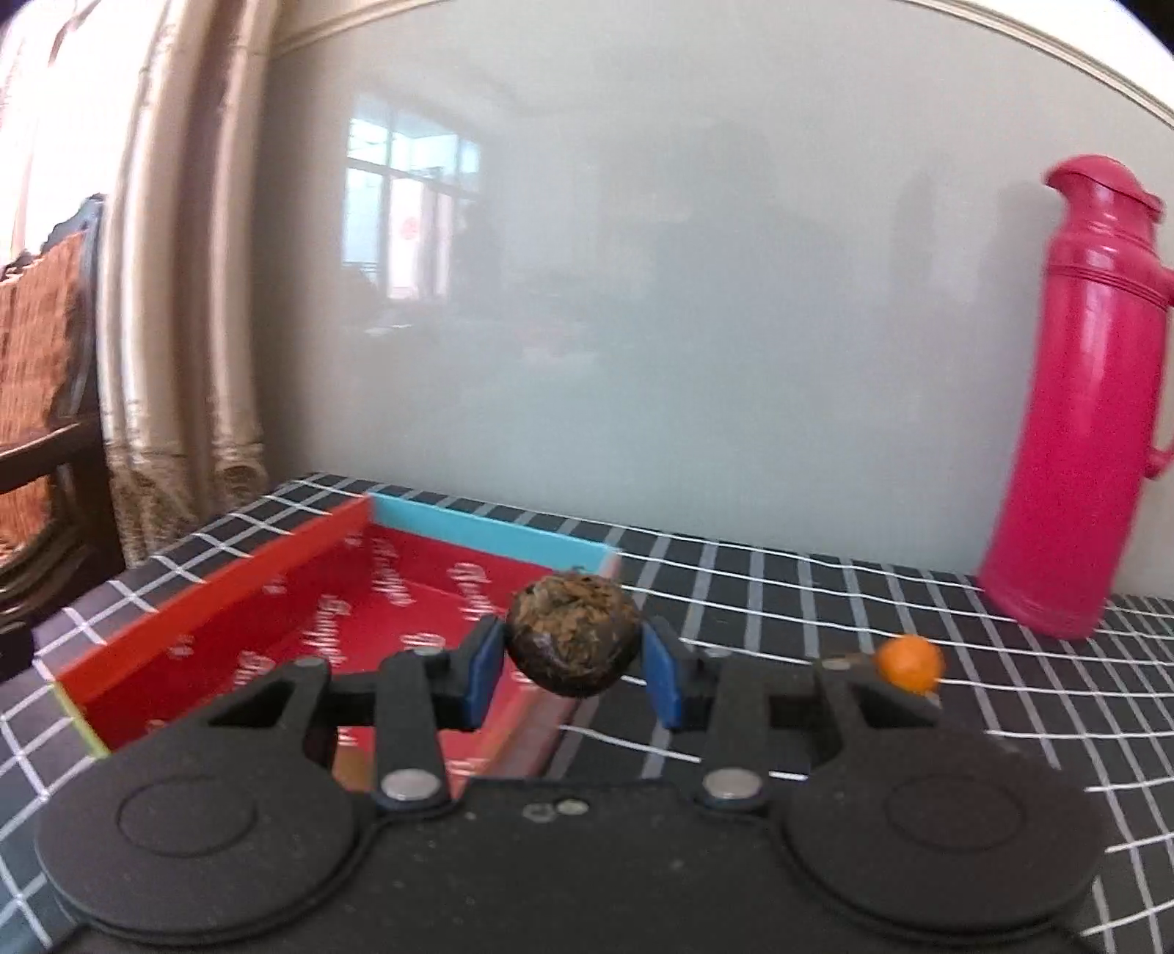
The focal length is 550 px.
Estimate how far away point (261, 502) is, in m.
0.44
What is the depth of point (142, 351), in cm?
42.6
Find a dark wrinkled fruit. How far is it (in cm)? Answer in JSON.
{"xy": [572, 627], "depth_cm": 11.2}
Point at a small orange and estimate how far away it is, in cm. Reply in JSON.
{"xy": [910, 660], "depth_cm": 23.8}
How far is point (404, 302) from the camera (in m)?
0.49
